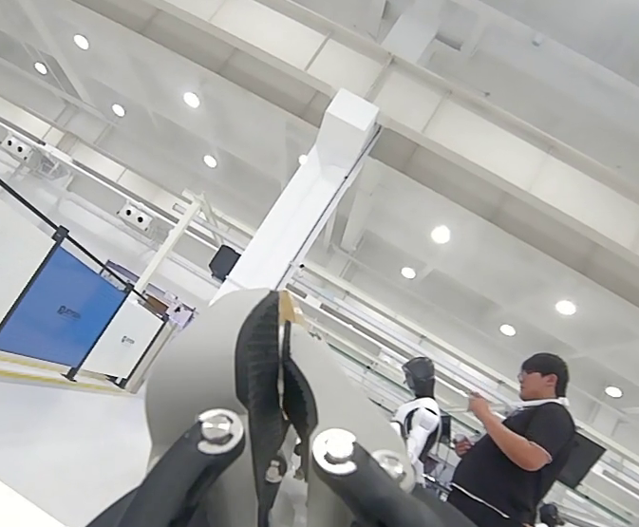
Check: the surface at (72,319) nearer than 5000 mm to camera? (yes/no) Yes
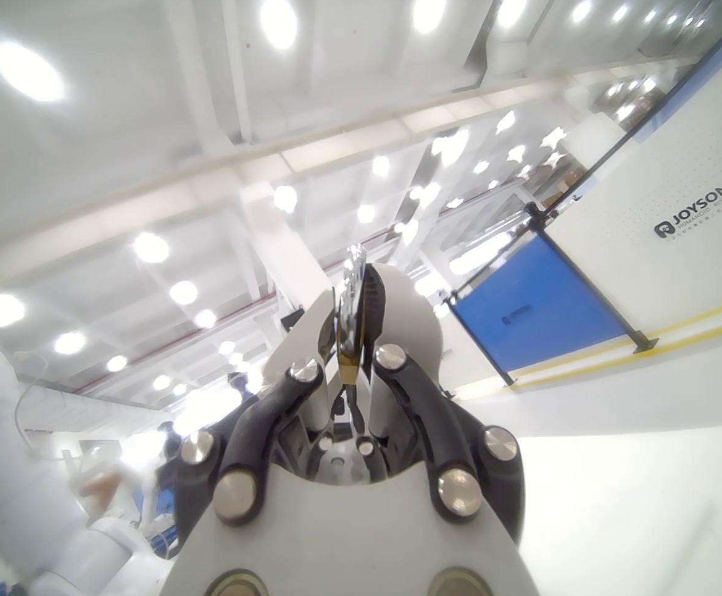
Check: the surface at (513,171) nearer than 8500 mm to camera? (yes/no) Yes
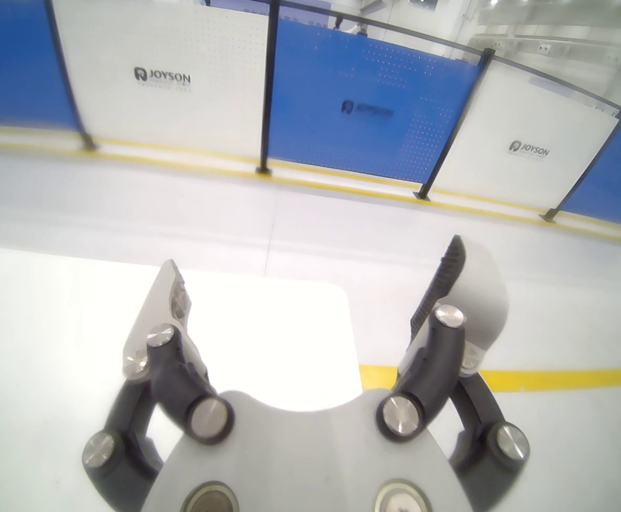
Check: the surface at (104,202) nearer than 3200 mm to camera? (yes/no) Yes
